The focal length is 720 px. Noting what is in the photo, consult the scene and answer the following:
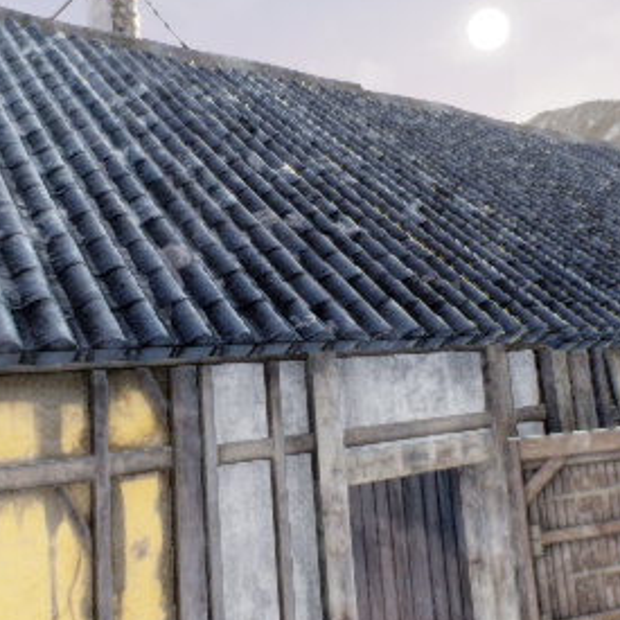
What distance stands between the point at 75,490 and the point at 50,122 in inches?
88.0

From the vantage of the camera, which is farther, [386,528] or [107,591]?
[386,528]

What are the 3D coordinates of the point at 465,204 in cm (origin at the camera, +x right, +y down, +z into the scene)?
(117, -83, 556)

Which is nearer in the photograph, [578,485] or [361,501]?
[578,485]

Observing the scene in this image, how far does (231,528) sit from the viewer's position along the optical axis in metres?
3.47

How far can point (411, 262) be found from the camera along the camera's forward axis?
417cm

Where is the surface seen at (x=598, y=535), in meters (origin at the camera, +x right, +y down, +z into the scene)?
(1.72, 1.34, 4.70)

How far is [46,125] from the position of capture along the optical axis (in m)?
4.11

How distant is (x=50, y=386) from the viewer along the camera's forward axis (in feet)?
9.87

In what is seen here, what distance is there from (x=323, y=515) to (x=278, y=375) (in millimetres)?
721

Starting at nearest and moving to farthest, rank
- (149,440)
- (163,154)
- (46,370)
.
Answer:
(46,370)
(149,440)
(163,154)

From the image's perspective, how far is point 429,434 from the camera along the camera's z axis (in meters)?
4.27

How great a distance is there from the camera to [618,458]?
190 inches

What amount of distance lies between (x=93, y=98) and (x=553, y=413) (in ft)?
12.2

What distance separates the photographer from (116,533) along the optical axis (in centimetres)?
313

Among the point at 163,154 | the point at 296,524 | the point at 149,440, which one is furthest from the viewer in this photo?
the point at 163,154

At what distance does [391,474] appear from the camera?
4074 mm

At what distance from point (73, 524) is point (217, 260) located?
1.28 meters

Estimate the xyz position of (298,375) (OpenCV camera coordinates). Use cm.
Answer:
(-7, 32, 380)

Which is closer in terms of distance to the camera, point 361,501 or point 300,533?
point 300,533

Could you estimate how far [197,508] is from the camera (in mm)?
3334

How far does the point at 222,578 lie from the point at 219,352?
3.79 ft

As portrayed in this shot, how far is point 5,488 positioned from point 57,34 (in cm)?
447
